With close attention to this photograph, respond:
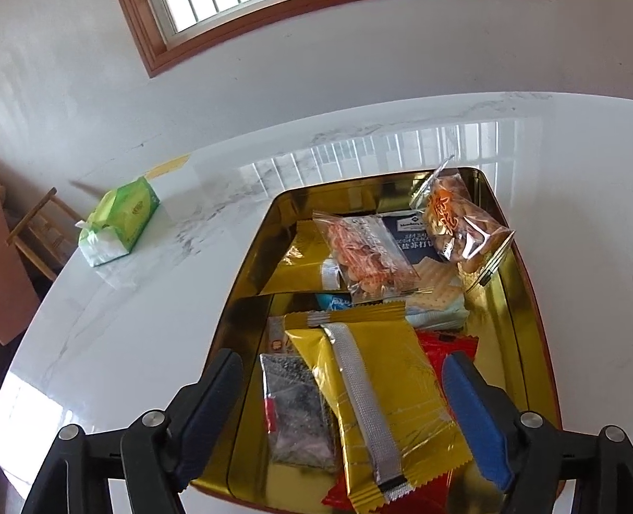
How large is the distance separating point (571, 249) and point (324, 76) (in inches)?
39.47

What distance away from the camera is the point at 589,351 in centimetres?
13.8

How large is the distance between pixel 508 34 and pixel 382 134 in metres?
0.89

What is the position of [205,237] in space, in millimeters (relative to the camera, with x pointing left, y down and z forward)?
(130, -23, 357)

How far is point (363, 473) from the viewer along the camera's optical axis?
9.8cm

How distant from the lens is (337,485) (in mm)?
126

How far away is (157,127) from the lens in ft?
3.67

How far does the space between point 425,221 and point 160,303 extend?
0.849ft

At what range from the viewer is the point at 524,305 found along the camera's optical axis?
144 millimetres

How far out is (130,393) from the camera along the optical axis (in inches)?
8.82

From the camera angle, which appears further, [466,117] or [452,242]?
[466,117]

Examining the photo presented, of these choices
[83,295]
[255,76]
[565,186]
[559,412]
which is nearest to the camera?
[559,412]

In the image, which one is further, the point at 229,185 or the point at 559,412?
the point at 229,185

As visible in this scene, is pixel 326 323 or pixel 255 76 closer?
pixel 326 323

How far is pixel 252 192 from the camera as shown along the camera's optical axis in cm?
40.1

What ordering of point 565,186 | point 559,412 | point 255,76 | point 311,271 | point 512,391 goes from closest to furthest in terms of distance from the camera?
point 559,412, point 512,391, point 311,271, point 565,186, point 255,76

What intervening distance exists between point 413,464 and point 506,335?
111 mm

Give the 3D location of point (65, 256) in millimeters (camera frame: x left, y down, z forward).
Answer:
(1285, -14, 1263)

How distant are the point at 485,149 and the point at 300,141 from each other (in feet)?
0.92

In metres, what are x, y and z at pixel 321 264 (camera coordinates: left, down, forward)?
(-0.004, 0.005, 0.224)

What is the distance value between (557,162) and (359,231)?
0.27m

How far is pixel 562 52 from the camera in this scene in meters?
0.74

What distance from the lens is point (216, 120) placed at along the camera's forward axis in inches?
43.27
